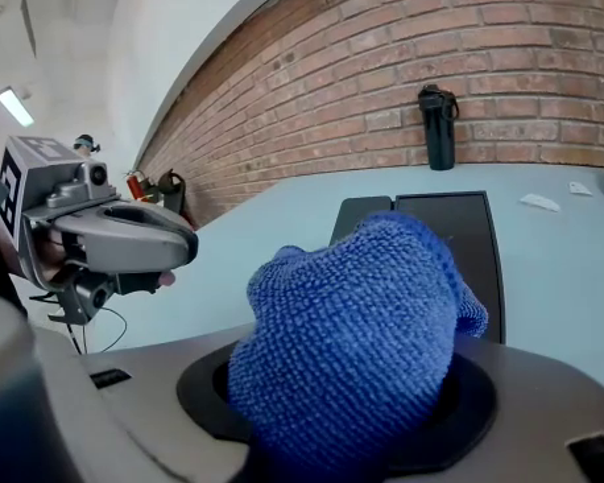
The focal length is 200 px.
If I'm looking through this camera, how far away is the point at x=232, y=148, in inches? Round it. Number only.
39
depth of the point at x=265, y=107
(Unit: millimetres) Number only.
711
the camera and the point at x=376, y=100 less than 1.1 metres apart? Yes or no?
yes
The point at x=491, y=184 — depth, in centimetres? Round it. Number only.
28
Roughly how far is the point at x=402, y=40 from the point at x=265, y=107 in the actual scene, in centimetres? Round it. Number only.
57
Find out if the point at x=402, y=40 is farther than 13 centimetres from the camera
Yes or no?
yes
